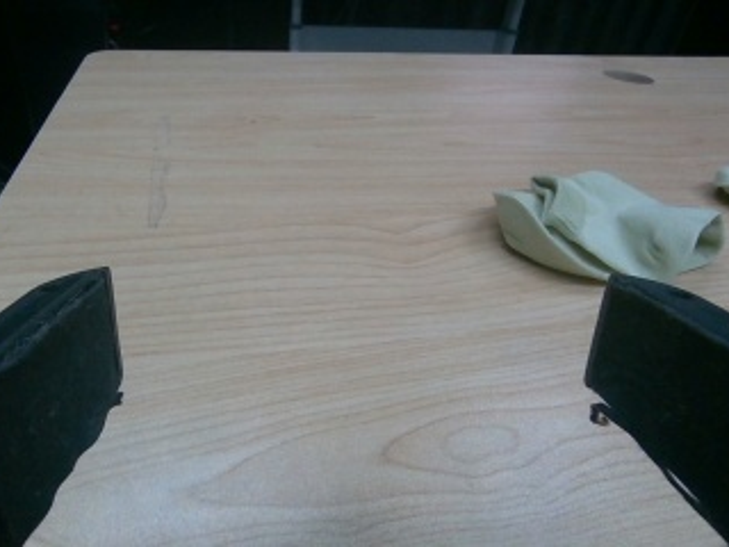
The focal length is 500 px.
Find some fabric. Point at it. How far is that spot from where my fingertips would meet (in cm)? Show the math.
Where the fingertips would meet: at (349, 306), depth ≈ 11.4 cm
Fabric: at (579, 222), depth ≈ 25.1 cm
Ahead = object depth − fingertip depth = 25.1 − 11.4 = 13.7 cm
Right of the fingertips ≈ 12.9 cm
Down from the fingertips ≈ -3.4 cm
Total distance = √(ahead² + right² + down²) = √(13.7² + 12.9² + (-3.4)²) = 19.1 cm
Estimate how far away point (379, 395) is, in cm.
16.8
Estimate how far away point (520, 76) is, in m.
0.507
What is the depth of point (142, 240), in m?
0.234
